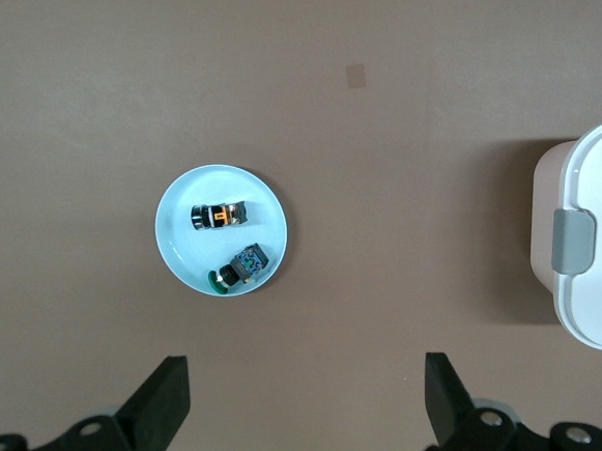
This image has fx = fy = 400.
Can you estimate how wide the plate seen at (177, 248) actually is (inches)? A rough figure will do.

Roughly 7 inches.

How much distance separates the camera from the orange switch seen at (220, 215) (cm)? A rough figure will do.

Close to 53 centimetres.

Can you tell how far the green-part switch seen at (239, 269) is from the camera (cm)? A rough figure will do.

The camera is 54 centimetres from the green-part switch seen at (239, 269).

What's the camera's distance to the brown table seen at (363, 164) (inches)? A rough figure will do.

That's 21 inches.

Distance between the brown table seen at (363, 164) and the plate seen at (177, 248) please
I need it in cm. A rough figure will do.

~29 centimetres

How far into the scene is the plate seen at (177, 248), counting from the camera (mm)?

Roughly 573 millimetres.

